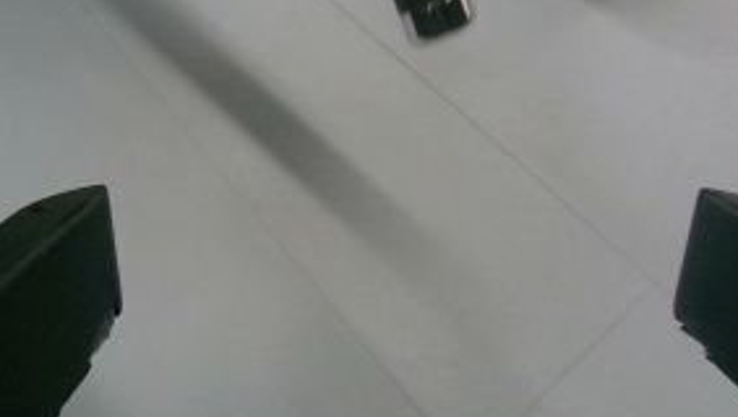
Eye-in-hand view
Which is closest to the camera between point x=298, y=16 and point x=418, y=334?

The nearer one is point x=418, y=334.

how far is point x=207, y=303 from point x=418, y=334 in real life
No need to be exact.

My estimate is 3 inches.

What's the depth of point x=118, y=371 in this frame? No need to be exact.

7 inches or so.

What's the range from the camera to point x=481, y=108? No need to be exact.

Point x=481, y=108 sits about 9 inches away.

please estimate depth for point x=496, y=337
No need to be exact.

8 inches, roughly.

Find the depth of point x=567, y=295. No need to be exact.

I'd say 8 inches.

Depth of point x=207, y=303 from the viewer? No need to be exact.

Approximately 8 inches.

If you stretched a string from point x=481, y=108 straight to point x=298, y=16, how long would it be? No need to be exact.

Roughly 4 inches in a straight line.

